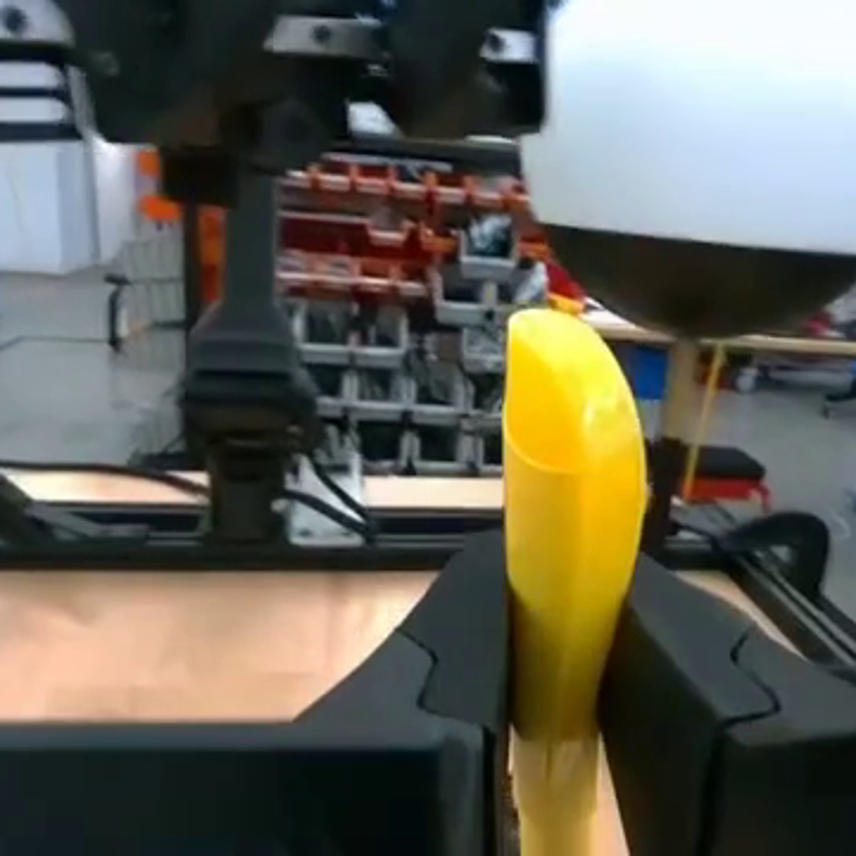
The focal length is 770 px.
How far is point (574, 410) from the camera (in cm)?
7.8
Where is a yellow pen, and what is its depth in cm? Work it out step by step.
Location: (571, 548)
Edges: (507, 582), (631, 580)
Size in pixels = √((631 - 507)² + (582 - 580)²) = 124 px
Physical size ≈ 1.3 cm
Distance = focal length · physical size / size in pixels = 770 · 1.3 / 124 = 8.1 cm
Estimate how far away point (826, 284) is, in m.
0.336
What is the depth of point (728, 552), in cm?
57.6
